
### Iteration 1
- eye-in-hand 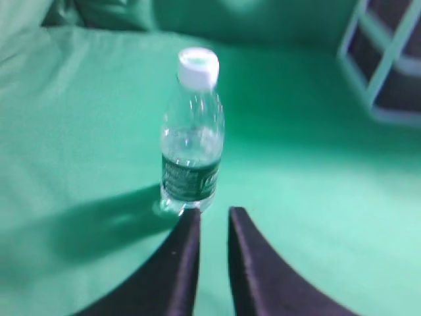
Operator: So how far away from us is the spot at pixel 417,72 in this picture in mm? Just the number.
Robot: 480
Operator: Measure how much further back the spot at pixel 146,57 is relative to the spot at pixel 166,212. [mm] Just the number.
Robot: 241

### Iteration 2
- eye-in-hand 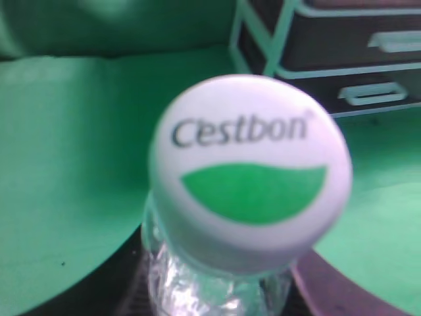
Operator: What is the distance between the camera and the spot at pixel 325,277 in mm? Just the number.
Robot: 75
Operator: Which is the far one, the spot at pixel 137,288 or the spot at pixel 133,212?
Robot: spot at pixel 133,212
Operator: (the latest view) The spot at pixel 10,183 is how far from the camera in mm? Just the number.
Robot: 421
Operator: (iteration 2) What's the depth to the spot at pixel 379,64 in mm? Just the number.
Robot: 503
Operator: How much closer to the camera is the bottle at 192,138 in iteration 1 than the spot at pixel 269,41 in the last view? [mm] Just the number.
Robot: 222
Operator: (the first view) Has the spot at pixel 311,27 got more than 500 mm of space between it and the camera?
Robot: Yes.
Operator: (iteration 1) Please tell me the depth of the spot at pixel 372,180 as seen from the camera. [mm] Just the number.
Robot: 414
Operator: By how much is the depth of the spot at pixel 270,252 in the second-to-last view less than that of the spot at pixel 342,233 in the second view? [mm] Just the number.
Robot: 331
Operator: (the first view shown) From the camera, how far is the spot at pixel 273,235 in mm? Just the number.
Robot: 342
